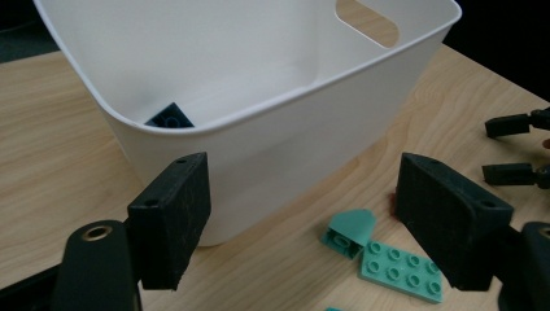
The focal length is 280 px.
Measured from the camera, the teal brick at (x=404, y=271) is 22 centimetres away.
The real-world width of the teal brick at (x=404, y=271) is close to 3 centimetres.
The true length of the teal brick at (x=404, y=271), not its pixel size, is 6 centimetres.
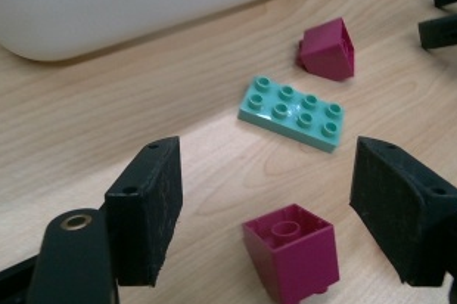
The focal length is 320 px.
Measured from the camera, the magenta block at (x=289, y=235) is 14 centimetres away.
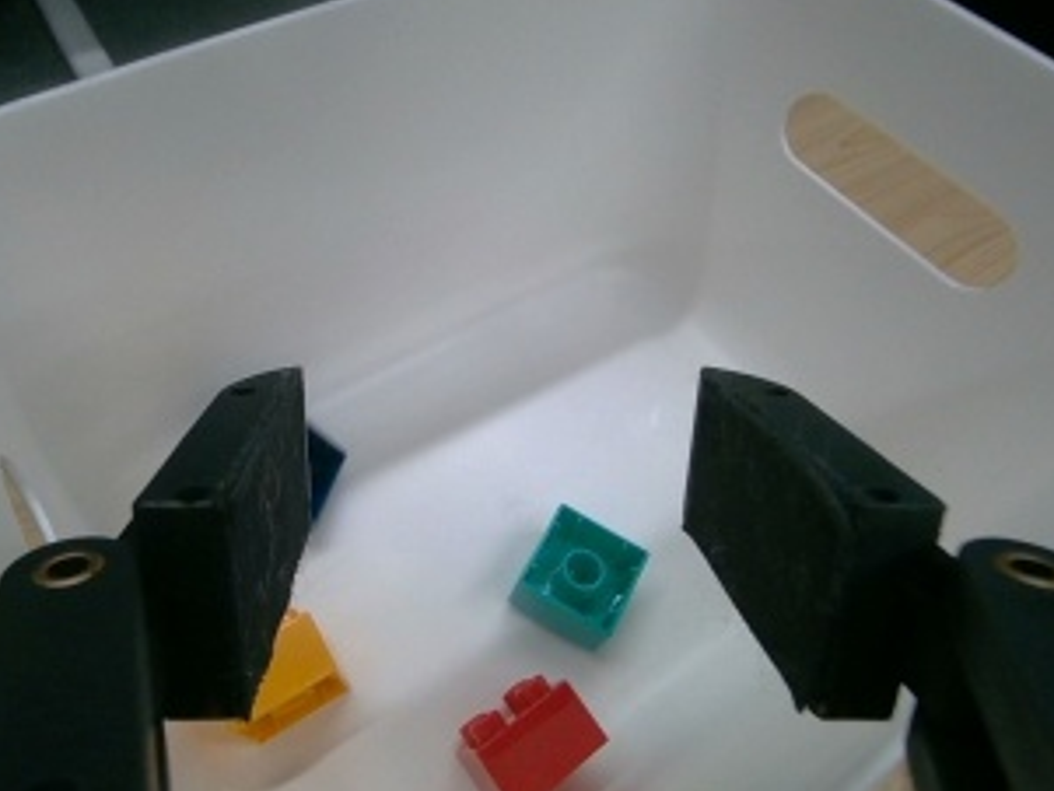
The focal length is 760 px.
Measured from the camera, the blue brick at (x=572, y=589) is 23 centimetres away.
